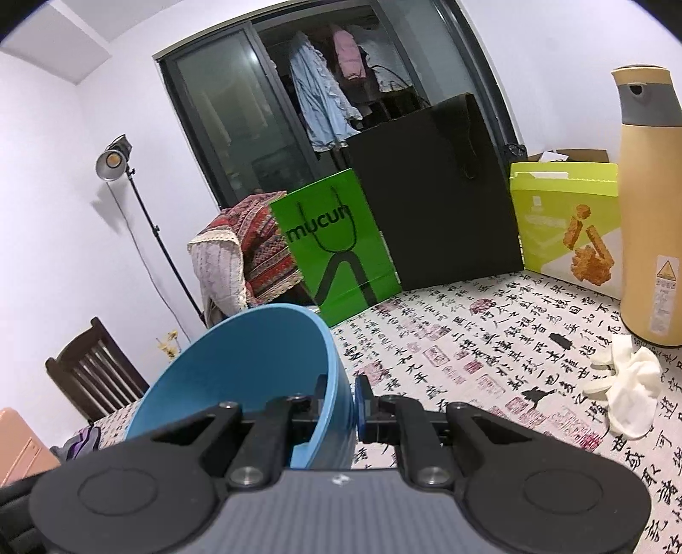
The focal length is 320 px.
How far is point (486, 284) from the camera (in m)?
0.543
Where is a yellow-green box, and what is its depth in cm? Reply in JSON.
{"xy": [567, 226], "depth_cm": 38.1}
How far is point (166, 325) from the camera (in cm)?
174.3
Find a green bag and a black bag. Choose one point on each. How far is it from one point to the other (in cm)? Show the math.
Green bag: pixel (337, 247), depth ≈ 60.0 cm
Black bag: pixel (435, 196), depth ≈ 52.6 cm
Difference across the image ≈ 19.5 cm
Depth difference = 60.0 - 52.6 = 7.4 cm
Total distance = sqrt(difference across the image^2 + depth difference^2) = sqrt(19.5^2 + 7.4^2) = 20.9 cm
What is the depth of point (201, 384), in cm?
18.7
